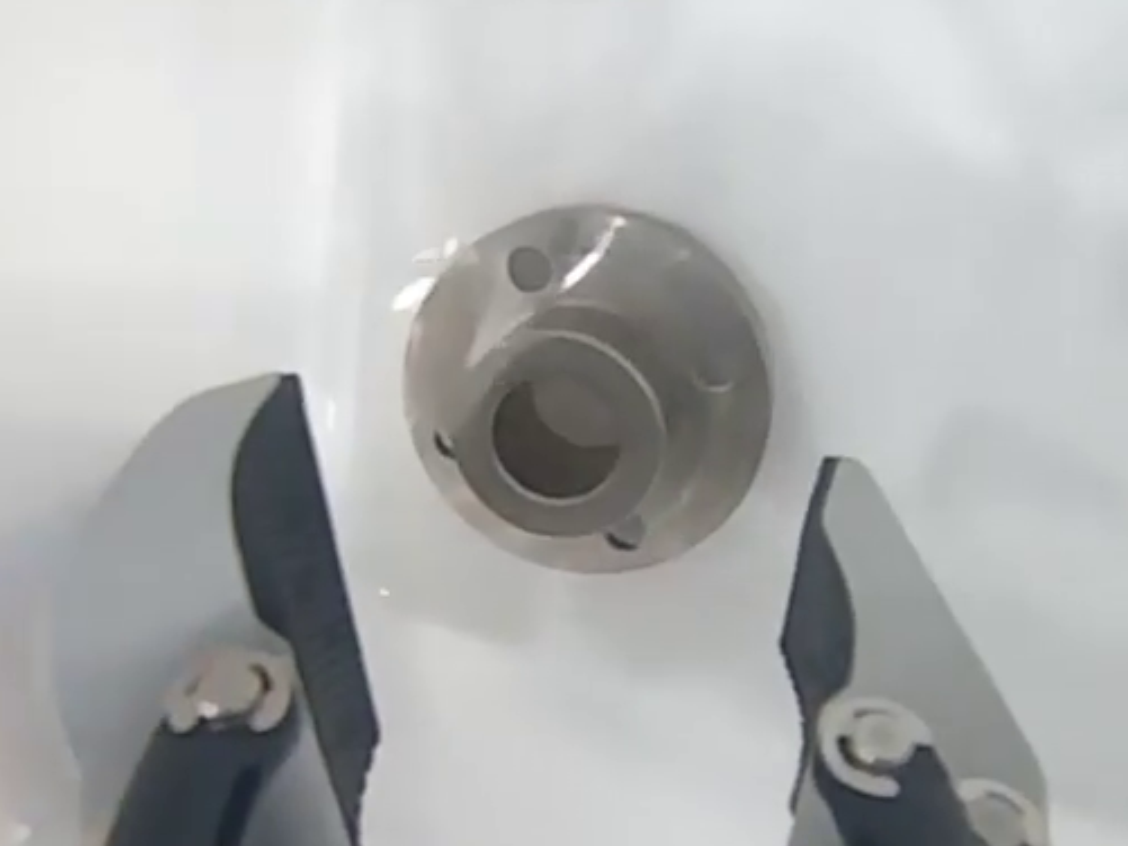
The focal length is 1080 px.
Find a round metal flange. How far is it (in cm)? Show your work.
Position in the image: (584, 379)
Endpoints: (587, 205), (587, 570)
Span in pixels = 570 - 205 = 365 px
True span: about 5.2 cm
Depth = focal length * true span / span in pixels = 1080 * 5.2 / 365 = 15.4 cm
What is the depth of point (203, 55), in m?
0.134
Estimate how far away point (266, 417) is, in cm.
12.0
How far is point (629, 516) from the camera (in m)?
0.152
